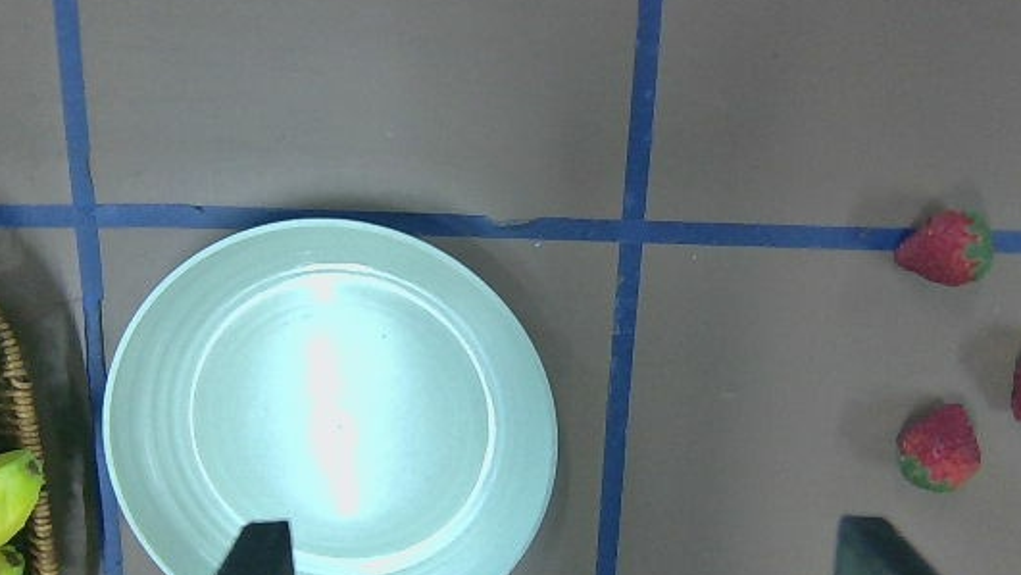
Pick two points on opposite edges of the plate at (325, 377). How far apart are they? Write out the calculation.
Real size ≈ 19.5 cm
Edge pixels: (121, 338), (540, 518)
Size in the image = √((540 - 121)² + (518 - 338)²) = 456 px
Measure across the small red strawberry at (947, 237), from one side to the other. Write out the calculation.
Real size ≈ 3.0 cm
Edge pixels: (936, 282), (955, 209)
Size in the image = √((955 - 936)² + (282 - 209)²) = 75 px
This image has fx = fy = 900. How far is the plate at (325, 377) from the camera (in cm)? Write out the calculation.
Depth = focal length · real size / size in the image = 900 · 19.5 / 456 = 38.5 cm
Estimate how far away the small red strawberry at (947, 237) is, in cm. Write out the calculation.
Depth = focal length · real size / size in the image = 900 · 3.0 / 75 = 36.0 cm
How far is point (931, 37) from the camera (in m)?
0.367
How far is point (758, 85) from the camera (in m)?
0.373
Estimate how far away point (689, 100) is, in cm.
37.5
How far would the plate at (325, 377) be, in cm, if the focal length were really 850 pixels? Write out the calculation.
Depth = focal length · real size / size in the image = 850 · 19.5 / 456 = 36.3 cm
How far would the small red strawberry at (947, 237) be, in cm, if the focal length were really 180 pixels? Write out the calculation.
Depth = focal length · real size / size in the image = 180 · 3.0 / 75 = 7.2 cm
